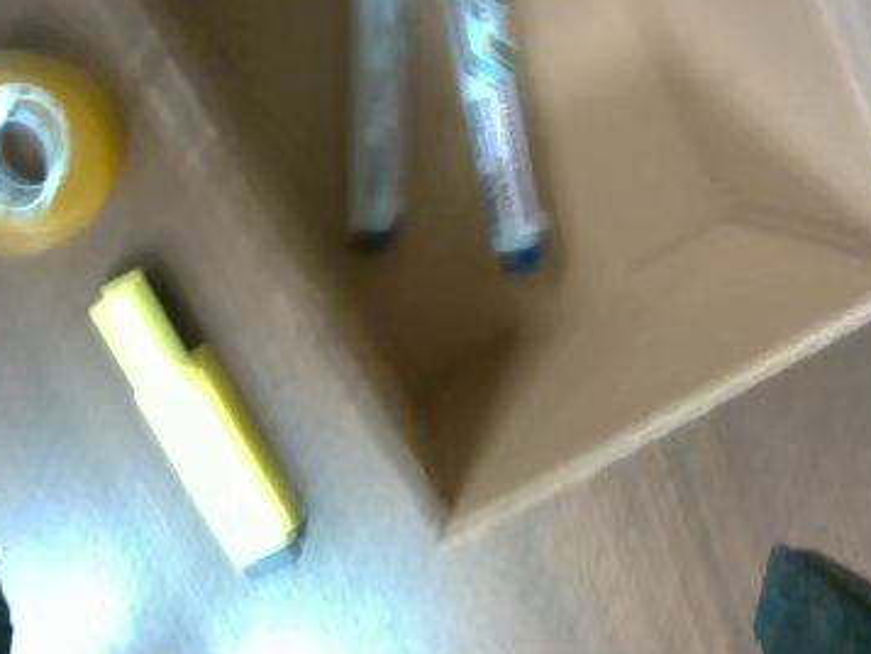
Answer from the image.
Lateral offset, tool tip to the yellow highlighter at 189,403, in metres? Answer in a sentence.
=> Centering the tool tip on the yellow highlighter at 189,403 calls for a sideways translation of 0.070 metres to the left.
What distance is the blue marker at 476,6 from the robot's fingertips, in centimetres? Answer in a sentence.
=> The Euclidean distance from the gripper fingertips to the blue marker at 476,6 is 20.9 centimetres.
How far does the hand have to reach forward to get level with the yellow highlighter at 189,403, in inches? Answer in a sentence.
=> Looking down the gripper's axis, the fingertips are behind the yellow highlighter at 189,403 by 6.3 inches.
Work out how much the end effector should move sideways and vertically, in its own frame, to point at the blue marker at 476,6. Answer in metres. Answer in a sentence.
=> The in-plane displacement from the gripper axis to the blue marker at 476,6 amounts to 0.027 metres to the right and 0.050 metres up.
